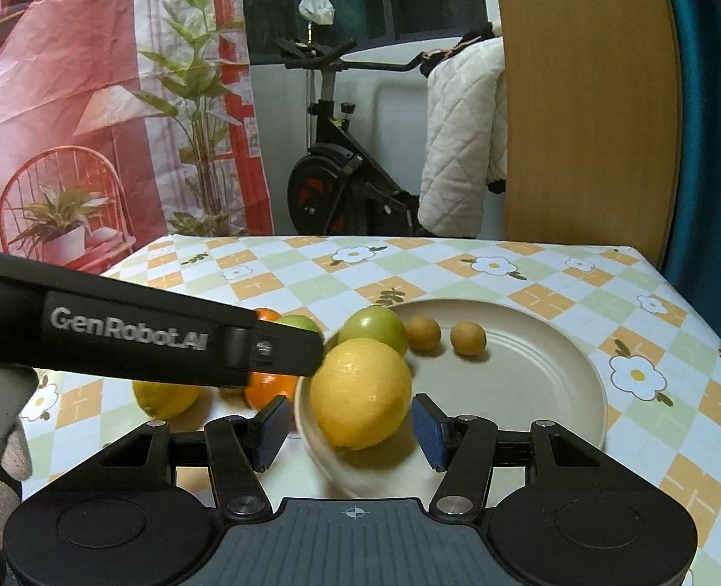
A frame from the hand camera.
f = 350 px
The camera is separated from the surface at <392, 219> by 119.1 cm.
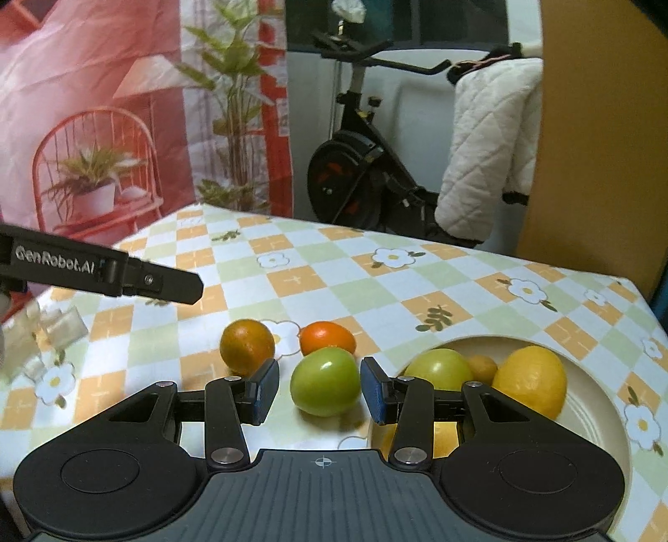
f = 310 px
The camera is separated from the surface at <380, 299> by 31.9 cm.
